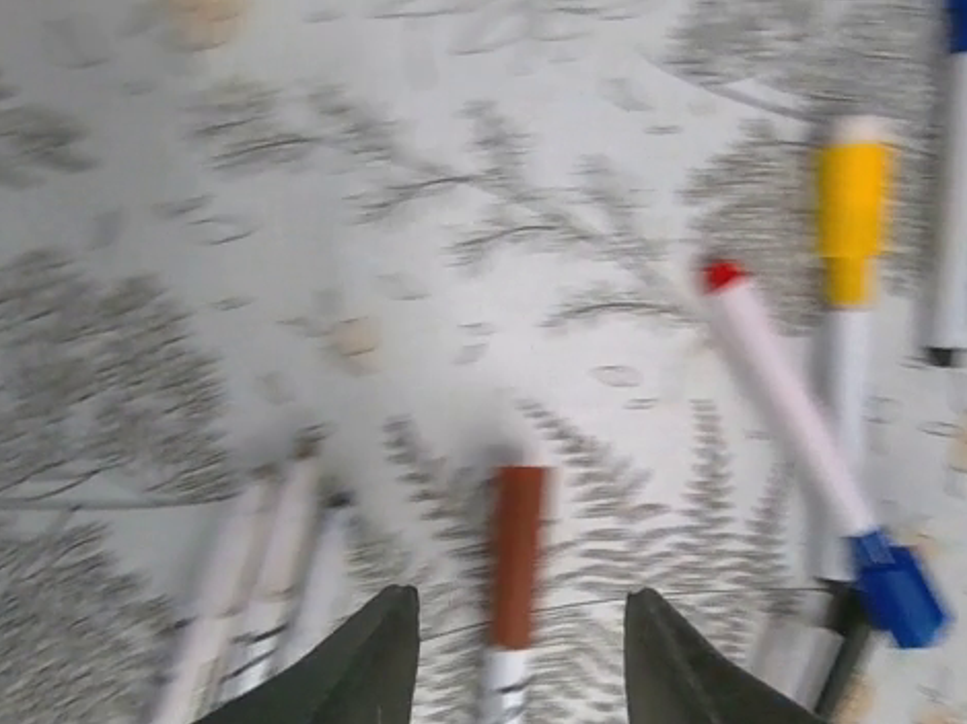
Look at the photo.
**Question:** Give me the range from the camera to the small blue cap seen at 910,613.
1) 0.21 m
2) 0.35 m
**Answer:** 1

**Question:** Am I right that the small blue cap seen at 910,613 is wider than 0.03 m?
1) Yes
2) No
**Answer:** 2

